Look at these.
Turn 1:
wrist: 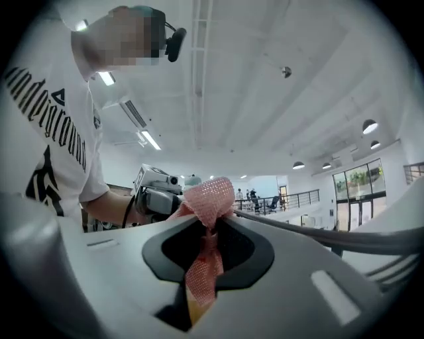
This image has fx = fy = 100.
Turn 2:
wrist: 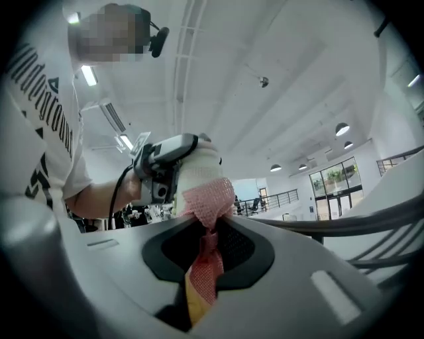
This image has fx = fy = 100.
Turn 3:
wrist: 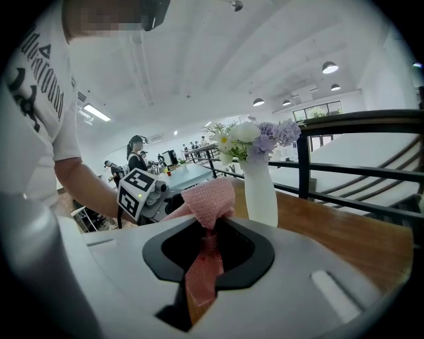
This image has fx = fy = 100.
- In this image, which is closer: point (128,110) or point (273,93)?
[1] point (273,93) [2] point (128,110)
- 2
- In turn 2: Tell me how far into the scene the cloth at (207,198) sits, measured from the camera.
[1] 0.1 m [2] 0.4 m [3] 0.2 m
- 1
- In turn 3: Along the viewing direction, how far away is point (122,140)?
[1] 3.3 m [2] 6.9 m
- 1
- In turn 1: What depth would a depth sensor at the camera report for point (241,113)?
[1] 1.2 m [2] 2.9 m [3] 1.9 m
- 2
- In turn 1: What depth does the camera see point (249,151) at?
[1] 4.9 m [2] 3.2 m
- 1
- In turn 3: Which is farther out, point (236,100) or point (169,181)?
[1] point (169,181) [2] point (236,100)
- 2
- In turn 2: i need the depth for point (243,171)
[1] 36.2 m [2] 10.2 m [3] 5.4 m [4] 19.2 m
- 3
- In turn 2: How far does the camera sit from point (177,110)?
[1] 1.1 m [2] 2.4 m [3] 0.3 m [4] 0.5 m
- 2
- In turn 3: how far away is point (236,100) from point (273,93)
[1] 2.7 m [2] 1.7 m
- 1
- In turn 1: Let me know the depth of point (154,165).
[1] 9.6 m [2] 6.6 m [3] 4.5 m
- 3
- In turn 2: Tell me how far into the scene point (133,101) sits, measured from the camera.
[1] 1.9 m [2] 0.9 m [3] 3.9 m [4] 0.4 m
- 1
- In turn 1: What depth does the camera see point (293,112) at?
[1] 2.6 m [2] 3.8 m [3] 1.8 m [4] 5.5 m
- 1
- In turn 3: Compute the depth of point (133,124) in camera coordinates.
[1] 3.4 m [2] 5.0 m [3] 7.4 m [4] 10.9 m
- 1
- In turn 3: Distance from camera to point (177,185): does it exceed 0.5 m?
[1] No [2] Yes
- 2
